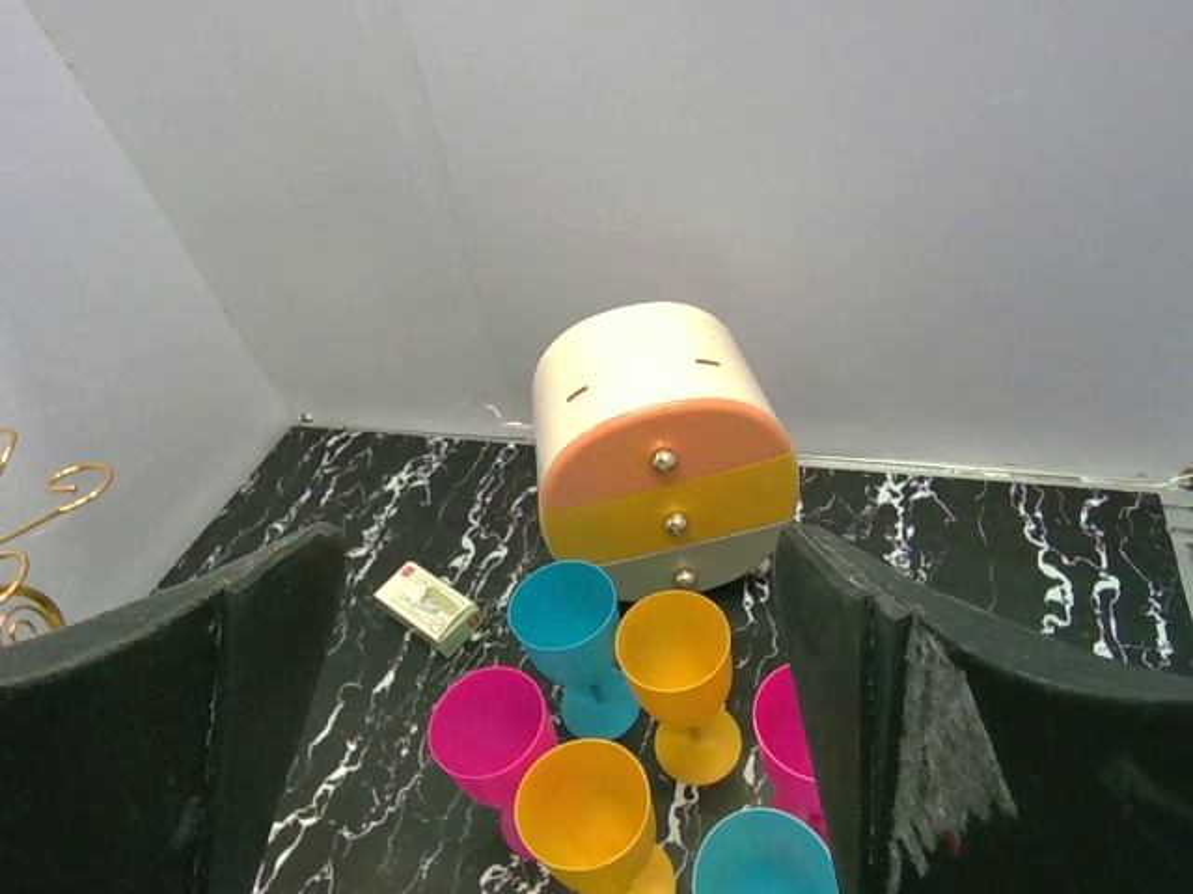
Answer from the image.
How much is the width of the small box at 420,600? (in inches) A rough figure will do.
About 2 inches.
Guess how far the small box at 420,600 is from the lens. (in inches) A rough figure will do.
About 30 inches.
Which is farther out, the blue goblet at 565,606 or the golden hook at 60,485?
The golden hook.
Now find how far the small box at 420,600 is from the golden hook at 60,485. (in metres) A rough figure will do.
About 0.45 metres.
